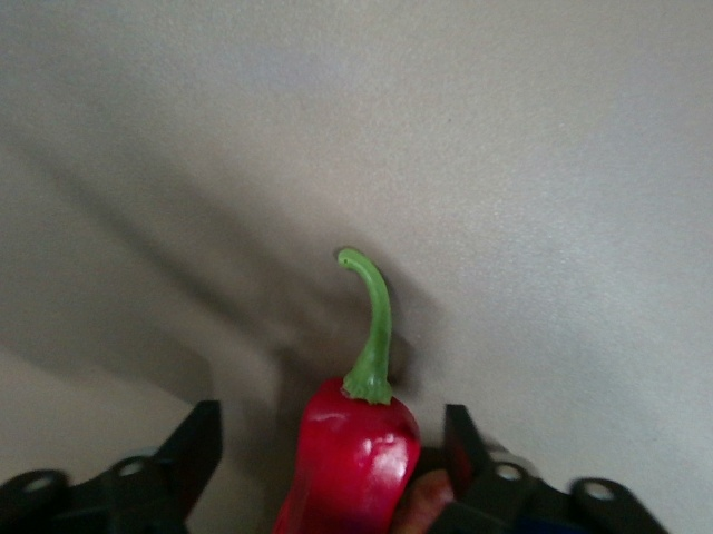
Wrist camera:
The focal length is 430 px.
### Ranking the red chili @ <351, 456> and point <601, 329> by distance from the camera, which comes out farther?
point <601, 329>

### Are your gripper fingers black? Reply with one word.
Yes

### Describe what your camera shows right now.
A shiny red pepper with a curved green stem sits between two black gripper fingers, with a reddish object partly hidden beside it, against a plain pale surface with shadows on it.

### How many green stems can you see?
There is one green stem.

